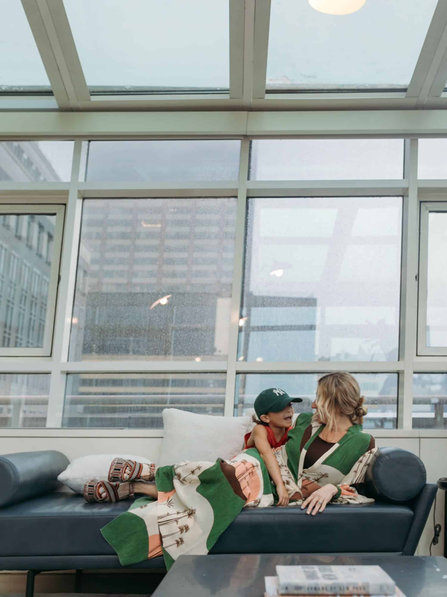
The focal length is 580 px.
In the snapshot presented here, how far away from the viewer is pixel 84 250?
390 centimetres

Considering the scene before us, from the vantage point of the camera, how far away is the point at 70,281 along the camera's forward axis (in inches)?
148

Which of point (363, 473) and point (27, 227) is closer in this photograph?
point (363, 473)

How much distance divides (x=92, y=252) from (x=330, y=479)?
7.19 feet

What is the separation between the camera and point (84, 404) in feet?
12.0

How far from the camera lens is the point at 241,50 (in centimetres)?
343

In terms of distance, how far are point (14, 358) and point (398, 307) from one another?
2.53 meters

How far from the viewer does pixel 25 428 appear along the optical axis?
11.1 feet

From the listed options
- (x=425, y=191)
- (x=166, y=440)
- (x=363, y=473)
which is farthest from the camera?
(x=425, y=191)

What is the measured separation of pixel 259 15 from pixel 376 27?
702 millimetres

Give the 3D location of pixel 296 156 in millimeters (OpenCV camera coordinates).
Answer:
(490, -957, 3887)

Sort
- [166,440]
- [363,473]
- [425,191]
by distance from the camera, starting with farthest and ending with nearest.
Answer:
1. [425,191]
2. [166,440]
3. [363,473]

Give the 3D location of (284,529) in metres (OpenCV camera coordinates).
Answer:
(0.25, 0.95, 2.36)

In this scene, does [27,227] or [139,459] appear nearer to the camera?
[139,459]

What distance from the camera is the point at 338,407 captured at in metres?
2.74

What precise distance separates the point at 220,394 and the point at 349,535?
1.40 meters

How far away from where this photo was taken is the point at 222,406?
3584 millimetres

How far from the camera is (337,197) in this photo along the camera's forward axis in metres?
3.86

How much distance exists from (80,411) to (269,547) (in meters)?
1.72

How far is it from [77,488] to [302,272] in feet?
6.31

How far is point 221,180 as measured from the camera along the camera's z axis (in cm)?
383

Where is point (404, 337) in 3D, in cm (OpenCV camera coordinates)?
(113, 25, 360)

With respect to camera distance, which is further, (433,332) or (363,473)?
(433,332)
